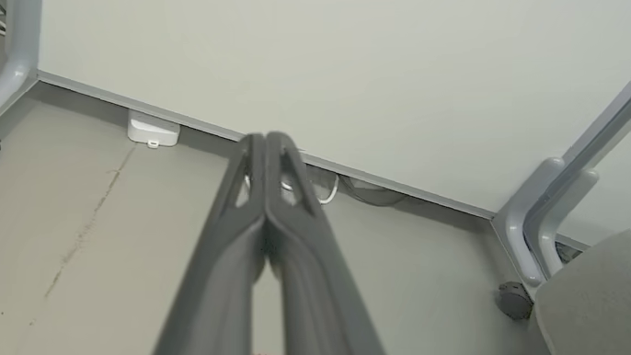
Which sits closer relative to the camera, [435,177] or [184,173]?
[184,173]

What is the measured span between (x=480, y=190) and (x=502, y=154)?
0.092 metres

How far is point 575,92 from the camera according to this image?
30.50 inches

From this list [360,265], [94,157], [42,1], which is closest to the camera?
[42,1]

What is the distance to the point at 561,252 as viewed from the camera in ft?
3.437

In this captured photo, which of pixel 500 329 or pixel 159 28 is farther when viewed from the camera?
pixel 500 329

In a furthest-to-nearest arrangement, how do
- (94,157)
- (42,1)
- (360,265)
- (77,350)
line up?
(360,265) → (94,157) → (42,1) → (77,350)

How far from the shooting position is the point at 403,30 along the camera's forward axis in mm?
694

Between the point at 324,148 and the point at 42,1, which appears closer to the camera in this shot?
the point at 42,1

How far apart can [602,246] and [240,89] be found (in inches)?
23.12

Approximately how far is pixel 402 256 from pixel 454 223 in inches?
8.01

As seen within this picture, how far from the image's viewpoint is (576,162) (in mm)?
878

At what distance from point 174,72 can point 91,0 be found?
17.1 centimetres

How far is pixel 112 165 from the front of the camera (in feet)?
2.452

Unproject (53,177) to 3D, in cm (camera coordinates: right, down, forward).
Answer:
(-41.1, 0.1, 68.0)

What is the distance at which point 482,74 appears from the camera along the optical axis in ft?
2.450

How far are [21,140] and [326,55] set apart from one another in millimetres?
526

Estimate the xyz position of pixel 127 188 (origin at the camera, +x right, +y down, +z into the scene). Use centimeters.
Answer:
(-30.8, 1.8, 72.7)

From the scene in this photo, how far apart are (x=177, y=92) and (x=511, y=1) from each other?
0.554 metres

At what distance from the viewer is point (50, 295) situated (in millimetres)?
559

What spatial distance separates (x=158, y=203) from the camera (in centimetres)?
73.2

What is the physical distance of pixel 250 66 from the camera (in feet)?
2.394

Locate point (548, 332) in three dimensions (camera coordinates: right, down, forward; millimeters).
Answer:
(326, 215, 686)
